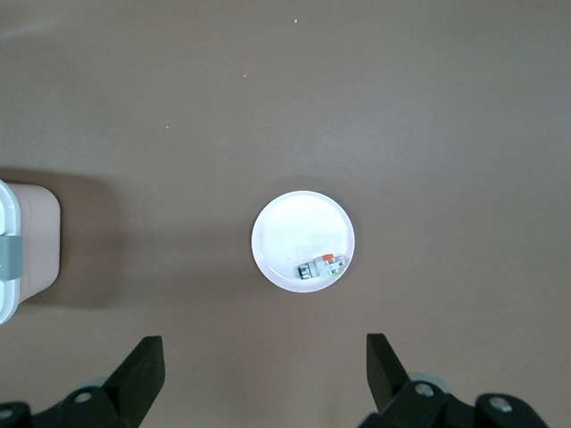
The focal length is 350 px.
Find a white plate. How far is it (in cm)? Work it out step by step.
Location: (302, 226)
Edge pixels: (252, 241), (353, 241)
Apparent size = 353 − 252 = 101 px
Actual size ≈ 18.3 cm
Depth = focal length × actual size / apparent size = 350 × 18.3 / 101 = 63.4 cm
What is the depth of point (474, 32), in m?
0.593
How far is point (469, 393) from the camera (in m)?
0.657
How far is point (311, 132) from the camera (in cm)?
61.7
